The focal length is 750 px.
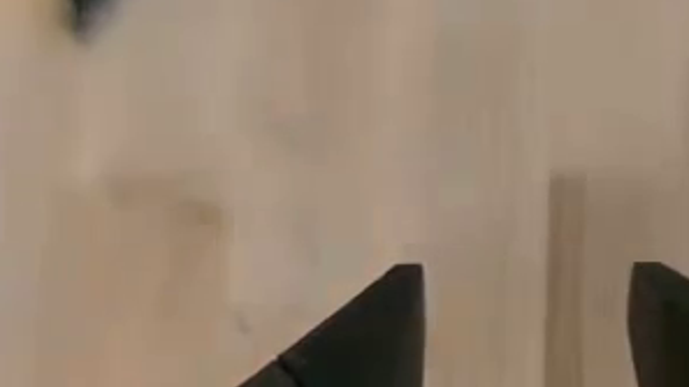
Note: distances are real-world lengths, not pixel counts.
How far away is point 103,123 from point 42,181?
22 millimetres

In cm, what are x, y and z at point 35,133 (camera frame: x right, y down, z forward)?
(-8.2, -1.6, 22.0)

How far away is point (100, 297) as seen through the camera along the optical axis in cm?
21.3

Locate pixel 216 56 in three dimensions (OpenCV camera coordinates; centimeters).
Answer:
(-3.4, -3.8, 21.8)

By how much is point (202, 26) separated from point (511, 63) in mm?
87

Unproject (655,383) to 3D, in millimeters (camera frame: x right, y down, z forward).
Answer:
(39, 24, 91)

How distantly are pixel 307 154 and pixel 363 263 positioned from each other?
0.111ft

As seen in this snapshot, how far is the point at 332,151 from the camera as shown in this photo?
212 millimetres

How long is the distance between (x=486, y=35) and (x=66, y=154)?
0.120m

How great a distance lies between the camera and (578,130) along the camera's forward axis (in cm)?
20.8

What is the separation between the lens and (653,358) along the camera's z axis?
91 mm

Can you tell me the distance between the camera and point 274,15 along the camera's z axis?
0.218 metres

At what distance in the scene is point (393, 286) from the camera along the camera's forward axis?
0.096 meters

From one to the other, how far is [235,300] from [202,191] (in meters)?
0.031

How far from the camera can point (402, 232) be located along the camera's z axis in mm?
208

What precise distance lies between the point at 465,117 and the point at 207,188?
0.073m

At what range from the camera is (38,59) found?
0.729ft

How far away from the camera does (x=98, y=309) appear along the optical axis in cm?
21.3
